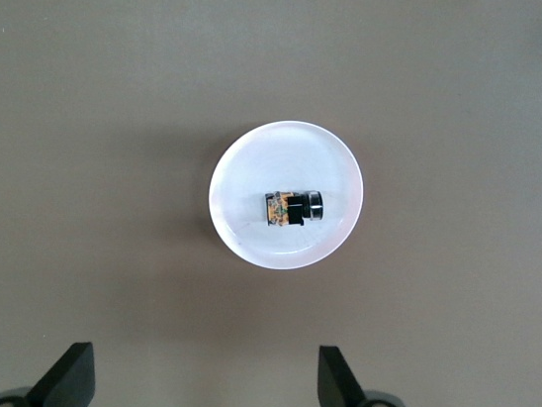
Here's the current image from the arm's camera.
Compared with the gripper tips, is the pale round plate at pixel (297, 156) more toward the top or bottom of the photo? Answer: The pale round plate at pixel (297, 156) is nearer the top of the photo than the gripper tips.
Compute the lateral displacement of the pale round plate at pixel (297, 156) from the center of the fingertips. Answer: Probably 8.9 cm right.
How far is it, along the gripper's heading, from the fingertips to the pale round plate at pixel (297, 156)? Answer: About 30.9 cm, forward only.
